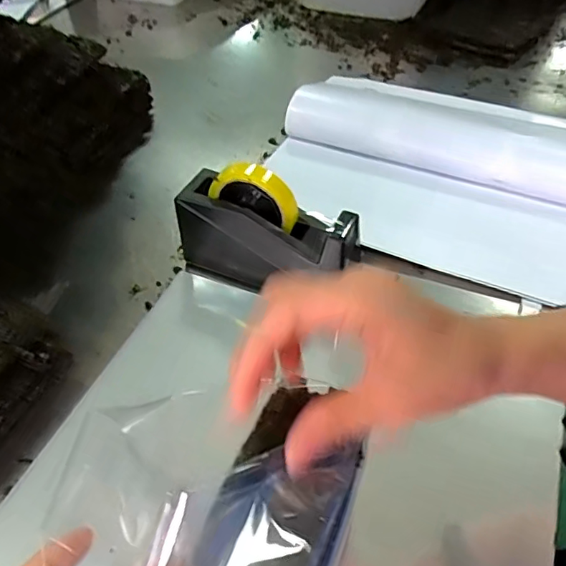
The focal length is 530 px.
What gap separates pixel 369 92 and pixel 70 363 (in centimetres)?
57.4

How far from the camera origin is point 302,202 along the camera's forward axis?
27.70 inches

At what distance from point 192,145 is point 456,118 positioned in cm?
38.2

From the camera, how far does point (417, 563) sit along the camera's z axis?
0.592m

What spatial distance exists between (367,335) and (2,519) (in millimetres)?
376

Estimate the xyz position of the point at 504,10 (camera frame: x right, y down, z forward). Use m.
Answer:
(0.431, -0.530, 1.040)

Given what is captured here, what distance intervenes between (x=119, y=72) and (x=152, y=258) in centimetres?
33.0

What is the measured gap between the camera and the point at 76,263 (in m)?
0.648

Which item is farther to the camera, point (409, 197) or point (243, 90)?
point (243, 90)

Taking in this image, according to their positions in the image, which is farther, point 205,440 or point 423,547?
point 423,547

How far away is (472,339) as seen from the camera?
0.813 ft

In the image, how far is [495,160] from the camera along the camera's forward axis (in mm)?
698

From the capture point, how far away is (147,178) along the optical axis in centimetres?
76.0

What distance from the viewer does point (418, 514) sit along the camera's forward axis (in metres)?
0.614

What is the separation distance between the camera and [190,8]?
3.790 ft

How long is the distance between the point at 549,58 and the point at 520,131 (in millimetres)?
342

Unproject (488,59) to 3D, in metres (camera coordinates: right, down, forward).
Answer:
(0.360, -0.392, 0.939)

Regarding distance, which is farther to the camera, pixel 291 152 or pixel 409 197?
pixel 291 152

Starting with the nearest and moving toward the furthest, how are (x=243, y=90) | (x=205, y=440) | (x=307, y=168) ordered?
(x=205, y=440)
(x=307, y=168)
(x=243, y=90)

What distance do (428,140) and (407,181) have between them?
62mm

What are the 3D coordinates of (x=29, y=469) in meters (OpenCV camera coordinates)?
(-0.219, 0.161, 0.462)

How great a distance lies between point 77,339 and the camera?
1.860 ft

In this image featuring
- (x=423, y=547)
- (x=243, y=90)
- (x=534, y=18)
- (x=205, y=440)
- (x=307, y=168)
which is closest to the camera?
(x=205, y=440)
